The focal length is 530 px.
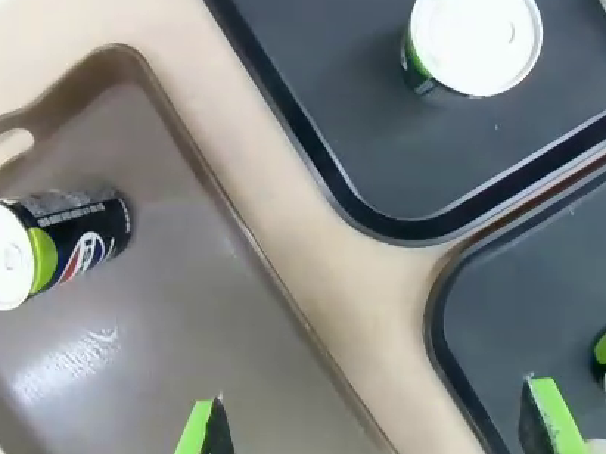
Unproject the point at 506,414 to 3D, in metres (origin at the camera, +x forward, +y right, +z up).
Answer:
(0.332, 0.138, -0.129)

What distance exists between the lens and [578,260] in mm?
308

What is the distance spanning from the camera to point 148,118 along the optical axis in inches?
12.84

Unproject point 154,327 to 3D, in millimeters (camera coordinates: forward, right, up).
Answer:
(349, -101, -67)

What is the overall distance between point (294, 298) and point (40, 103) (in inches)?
8.21

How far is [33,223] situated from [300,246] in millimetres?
160

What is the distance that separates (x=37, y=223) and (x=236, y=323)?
5.92 inches

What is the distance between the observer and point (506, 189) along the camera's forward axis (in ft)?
1.00

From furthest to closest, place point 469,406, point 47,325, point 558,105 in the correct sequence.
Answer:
point 47,325, point 469,406, point 558,105

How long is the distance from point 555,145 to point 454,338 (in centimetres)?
13.7

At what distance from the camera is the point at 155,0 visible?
1.032ft

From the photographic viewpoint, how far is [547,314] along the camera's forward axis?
31.6 cm

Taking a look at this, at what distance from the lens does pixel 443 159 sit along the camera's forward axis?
1.009ft

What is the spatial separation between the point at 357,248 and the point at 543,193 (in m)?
0.12

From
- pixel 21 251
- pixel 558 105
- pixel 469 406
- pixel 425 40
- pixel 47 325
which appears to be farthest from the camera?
pixel 47 325

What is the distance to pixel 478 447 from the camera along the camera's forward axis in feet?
1.11

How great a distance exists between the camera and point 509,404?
1.083 ft

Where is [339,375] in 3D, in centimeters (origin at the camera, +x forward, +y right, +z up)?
(33.4, 2.3, -9.5)

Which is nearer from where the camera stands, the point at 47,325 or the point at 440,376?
the point at 440,376

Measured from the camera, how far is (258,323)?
33.9 cm

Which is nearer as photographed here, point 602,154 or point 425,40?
point 425,40

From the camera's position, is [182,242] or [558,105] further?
[182,242]

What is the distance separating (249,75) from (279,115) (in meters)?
0.03
